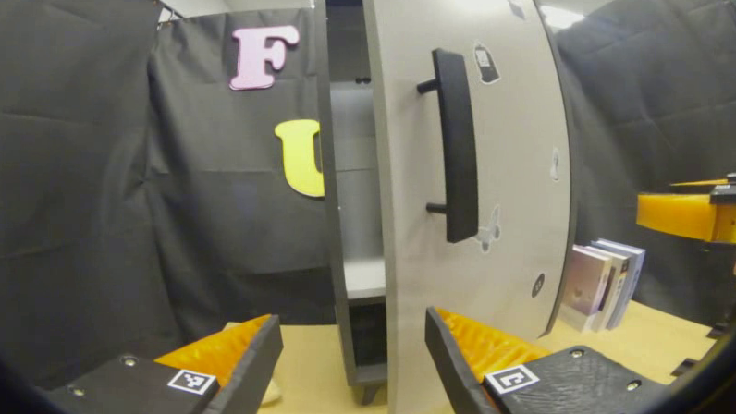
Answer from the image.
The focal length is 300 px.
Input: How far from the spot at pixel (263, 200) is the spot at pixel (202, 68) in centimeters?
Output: 62.4
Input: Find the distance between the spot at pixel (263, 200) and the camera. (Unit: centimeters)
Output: 95.7
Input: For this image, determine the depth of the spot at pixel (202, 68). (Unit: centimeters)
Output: 87.3
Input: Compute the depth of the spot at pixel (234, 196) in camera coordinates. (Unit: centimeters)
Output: 93.5
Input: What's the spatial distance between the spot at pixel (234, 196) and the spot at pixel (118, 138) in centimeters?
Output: 49.0
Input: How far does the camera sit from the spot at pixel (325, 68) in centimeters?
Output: 33.3
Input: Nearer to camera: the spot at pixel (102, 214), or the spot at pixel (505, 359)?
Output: spot at pixel (505, 359)
